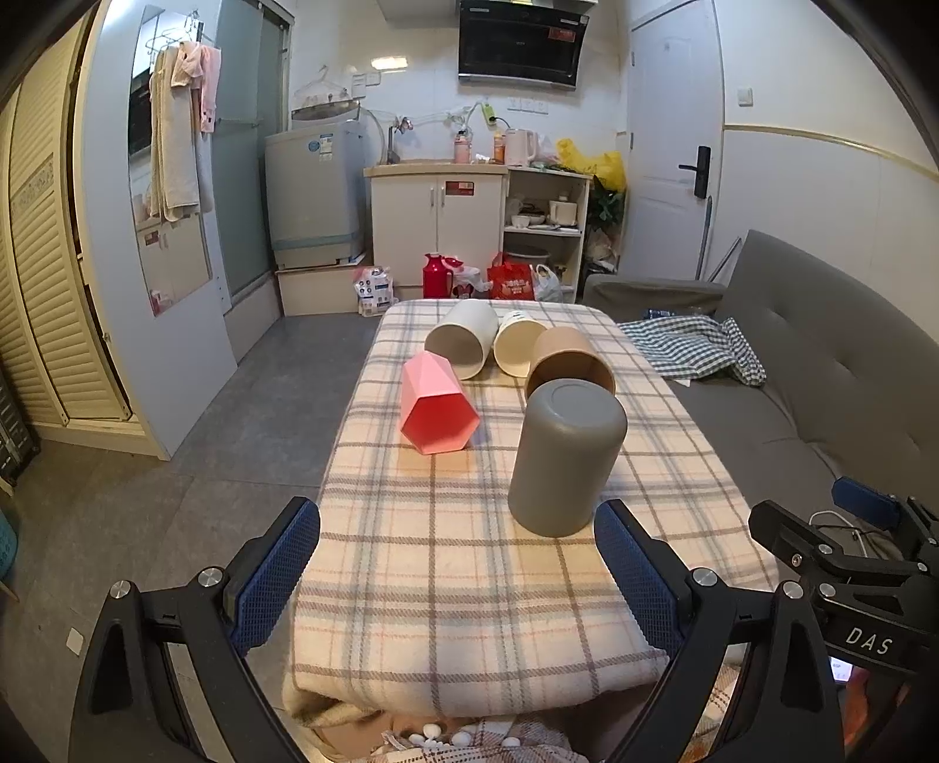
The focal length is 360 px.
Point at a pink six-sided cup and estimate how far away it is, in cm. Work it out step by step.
Position in the image: (437, 404)
Opposite edges: (398, 423), (462, 388)
Span in pixels = sqrt((462 - 398)**2 + (423 - 388)**2) = 73 px
Real span ~ 6.1 cm
Distance = focal length * real span / span in pixels = 360 * 6.1 / 73 = 30.1 cm
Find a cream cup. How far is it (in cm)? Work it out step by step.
Position in the image: (520, 350)
Opposite edges: (504, 372), (528, 317)
Span in pixels = sqrt((528 - 504)**2 + (372 - 317)**2) = 60 px
Real span ~ 7.3 cm
Distance = focal length * real span / span in pixels = 360 * 7.3 / 60 = 43.8 cm
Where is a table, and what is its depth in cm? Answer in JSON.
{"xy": [469, 576], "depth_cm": 22.5}
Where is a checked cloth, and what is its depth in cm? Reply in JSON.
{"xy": [445, 615], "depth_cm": 20.1}
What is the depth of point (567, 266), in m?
2.066
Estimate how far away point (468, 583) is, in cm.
22.0
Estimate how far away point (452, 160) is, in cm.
169.2
